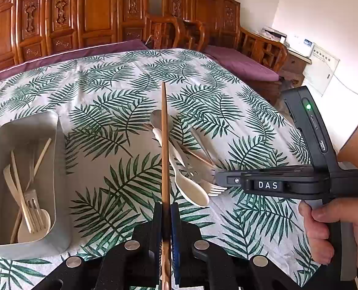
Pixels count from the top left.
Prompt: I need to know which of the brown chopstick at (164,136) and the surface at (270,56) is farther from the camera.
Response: The surface at (270,56) is the farther one.

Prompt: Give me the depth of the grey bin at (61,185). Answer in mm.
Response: The depth is 190 millimeters.

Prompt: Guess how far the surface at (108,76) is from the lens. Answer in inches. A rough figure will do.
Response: Somewhere near 18 inches.

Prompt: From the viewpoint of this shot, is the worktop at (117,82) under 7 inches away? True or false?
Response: false

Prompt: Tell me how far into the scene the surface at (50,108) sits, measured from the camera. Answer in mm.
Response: It's about 335 millimeters away.

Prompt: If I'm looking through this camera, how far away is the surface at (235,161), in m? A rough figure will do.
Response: Roughly 0.31 meters from the viewpoint.

